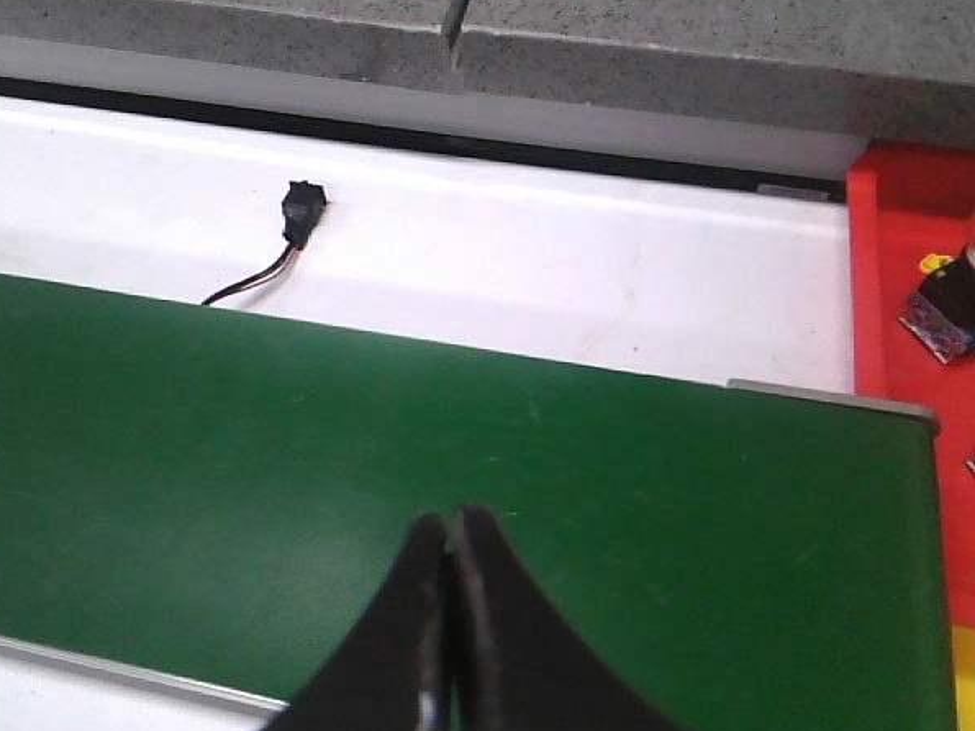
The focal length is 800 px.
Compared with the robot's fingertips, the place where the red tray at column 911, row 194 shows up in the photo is higher.
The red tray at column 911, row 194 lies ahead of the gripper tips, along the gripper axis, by 33.9 centimeters.
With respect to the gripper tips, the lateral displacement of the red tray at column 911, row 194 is 24.2 centimeters to the right.
